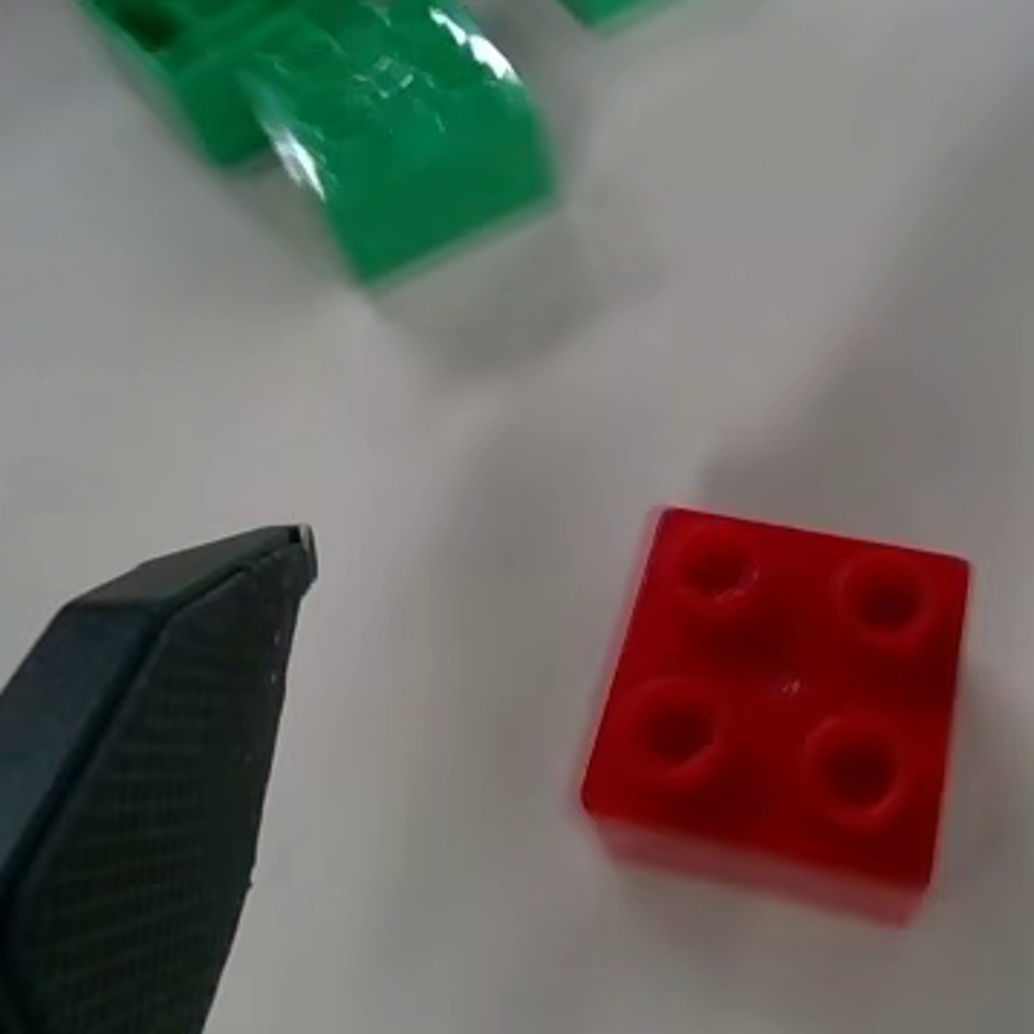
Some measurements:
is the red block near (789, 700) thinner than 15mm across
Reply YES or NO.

NO

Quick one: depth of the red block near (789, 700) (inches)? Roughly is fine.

Looks like 4in.

